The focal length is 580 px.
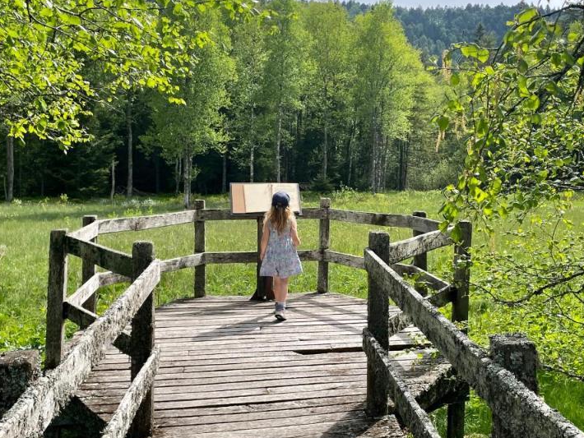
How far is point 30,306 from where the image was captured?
38.0 feet

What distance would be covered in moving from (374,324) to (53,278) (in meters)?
3.42

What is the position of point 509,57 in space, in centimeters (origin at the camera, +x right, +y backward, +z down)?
(109, -280, -81)

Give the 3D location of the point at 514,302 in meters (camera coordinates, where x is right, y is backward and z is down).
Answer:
(1.89, -4.81, 0.71)

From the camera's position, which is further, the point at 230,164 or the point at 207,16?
the point at 230,164

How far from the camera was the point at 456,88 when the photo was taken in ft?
9.71

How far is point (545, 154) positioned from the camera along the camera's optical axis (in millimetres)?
4455

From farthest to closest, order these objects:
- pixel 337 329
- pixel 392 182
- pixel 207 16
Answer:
pixel 392 182
pixel 207 16
pixel 337 329

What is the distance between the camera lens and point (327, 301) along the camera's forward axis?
358 inches

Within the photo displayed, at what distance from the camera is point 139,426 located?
4.46 metres

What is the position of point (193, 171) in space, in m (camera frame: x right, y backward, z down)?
(-7.69, -46.90, -3.80)

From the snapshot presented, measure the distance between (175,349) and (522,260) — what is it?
494 cm

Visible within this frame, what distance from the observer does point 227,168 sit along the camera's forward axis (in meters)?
58.1

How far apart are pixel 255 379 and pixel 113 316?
2614 millimetres

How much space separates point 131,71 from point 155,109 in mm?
32620

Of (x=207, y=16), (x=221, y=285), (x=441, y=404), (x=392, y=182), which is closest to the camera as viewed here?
(x=441, y=404)

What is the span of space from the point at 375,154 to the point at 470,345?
44.4 meters

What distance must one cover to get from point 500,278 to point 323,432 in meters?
2.04

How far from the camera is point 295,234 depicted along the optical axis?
8157mm

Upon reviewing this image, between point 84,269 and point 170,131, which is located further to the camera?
point 170,131

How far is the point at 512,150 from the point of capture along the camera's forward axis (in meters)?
4.97

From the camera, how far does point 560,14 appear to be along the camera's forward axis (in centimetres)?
261
